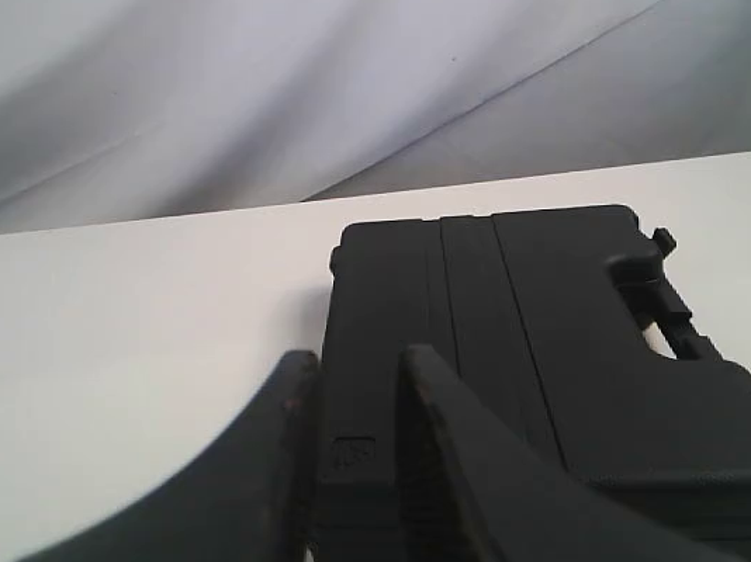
| the case at x=550, y=342 lateral displacement from the gripper axis | right 0.10 m |
| the case at x=550, y=342 forward distance from tips along the gripper's axis | 0.22 m |
